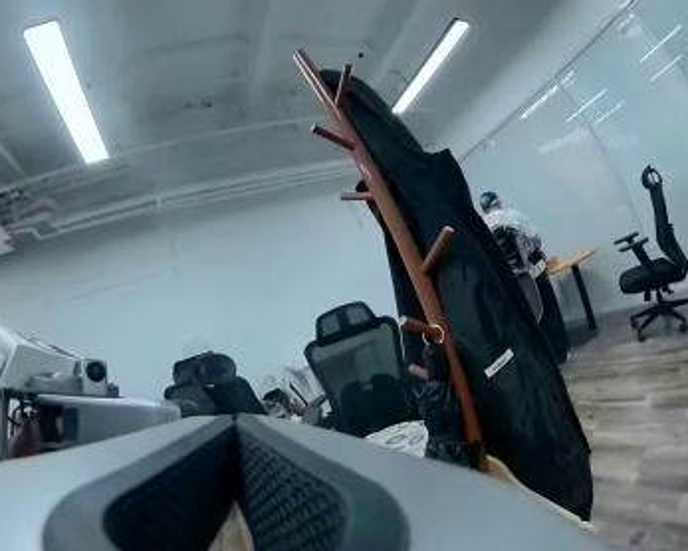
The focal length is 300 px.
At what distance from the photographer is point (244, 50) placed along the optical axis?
2518 mm

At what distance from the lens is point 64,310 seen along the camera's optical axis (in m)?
2.229

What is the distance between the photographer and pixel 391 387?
5.312 ft

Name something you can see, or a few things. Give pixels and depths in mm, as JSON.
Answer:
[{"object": "umbrella", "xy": [439, 397], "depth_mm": 513}, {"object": "rack", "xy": [395, 220], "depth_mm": 592}]

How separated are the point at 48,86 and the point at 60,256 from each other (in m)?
2.183

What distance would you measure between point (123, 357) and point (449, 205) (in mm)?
3164

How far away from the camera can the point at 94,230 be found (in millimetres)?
2558

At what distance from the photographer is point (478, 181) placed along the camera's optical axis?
4103 millimetres

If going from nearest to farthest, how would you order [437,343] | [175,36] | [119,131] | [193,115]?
[437,343], [175,36], [119,131], [193,115]

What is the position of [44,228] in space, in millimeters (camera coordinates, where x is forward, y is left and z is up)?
(2085, 3059, 520)

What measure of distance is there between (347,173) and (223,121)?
1795 millimetres

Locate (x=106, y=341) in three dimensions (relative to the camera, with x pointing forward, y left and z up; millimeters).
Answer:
(2371, 2376, -713)

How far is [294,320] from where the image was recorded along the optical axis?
332.3 cm

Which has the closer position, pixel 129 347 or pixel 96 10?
pixel 96 10

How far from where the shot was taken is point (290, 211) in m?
3.684

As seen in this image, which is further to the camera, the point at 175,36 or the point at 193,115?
the point at 193,115

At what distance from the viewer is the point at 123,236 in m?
2.709

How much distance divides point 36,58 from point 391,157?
1.885 meters
